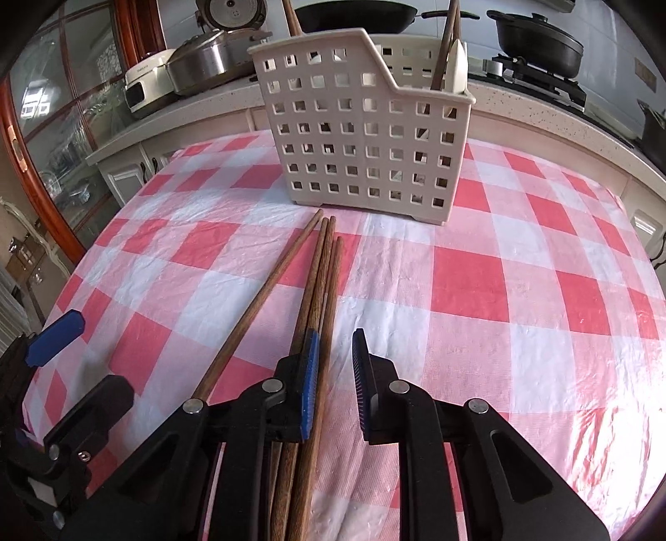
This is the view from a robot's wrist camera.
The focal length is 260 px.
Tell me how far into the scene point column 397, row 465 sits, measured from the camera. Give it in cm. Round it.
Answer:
10
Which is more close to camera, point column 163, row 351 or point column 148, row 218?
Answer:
point column 163, row 351
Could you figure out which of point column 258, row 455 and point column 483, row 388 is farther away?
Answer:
point column 483, row 388
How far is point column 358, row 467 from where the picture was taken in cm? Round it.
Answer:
10
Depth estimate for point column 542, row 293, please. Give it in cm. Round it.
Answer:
14
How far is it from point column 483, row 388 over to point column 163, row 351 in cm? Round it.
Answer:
21
